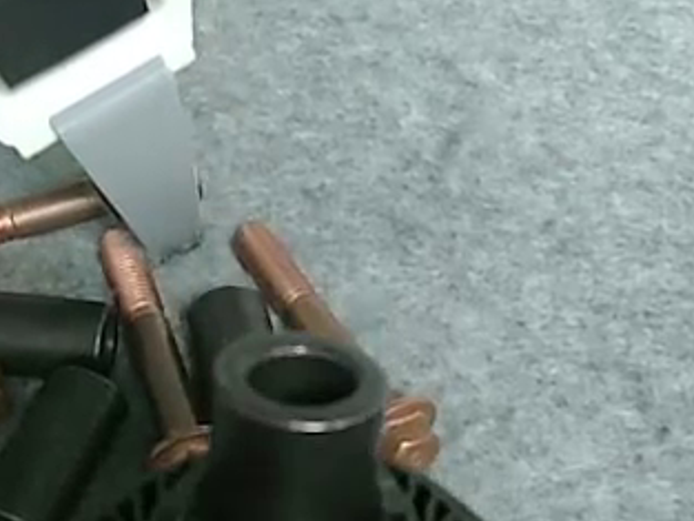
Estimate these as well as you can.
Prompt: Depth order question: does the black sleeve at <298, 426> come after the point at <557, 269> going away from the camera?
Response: No

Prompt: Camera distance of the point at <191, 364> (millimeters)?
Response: 211 millimeters

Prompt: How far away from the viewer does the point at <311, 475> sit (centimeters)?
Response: 10.5 centimeters

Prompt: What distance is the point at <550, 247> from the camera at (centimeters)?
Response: 24.9 centimeters

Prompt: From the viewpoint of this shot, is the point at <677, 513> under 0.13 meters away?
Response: No

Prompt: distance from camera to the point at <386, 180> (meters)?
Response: 0.260 meters

